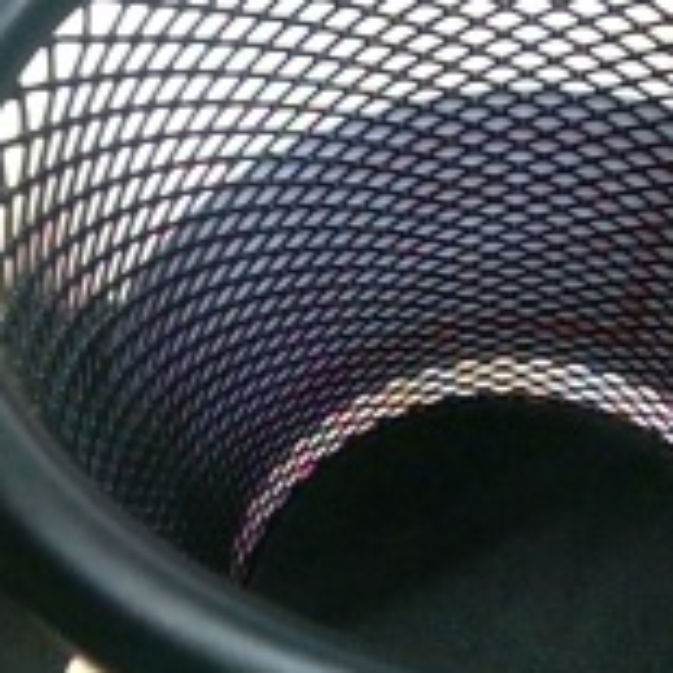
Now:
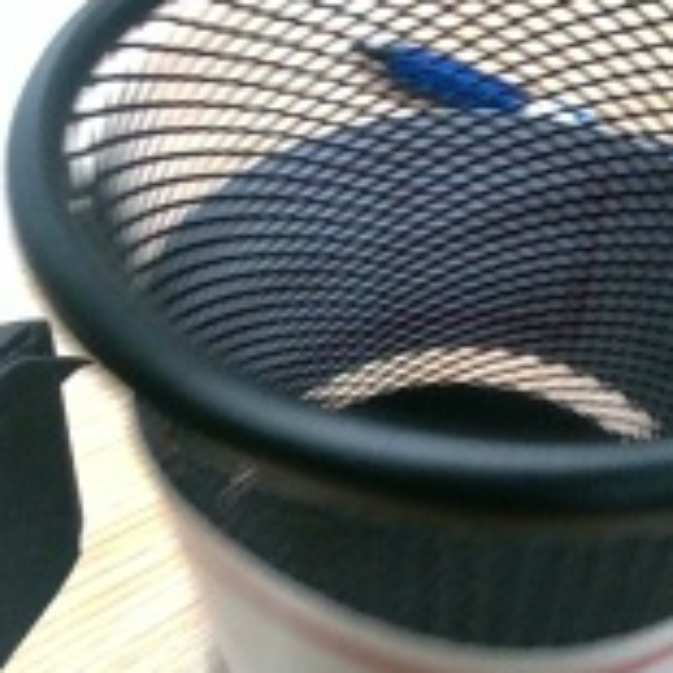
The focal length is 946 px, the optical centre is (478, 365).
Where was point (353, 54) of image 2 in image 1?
moved
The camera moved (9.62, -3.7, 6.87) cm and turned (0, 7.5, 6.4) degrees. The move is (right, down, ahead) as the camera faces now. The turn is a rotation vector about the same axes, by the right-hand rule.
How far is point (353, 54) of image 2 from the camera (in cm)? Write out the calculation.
Same point in image 1: it moved, so can't triangulate
Depth by eye ≈ 12.5 cm
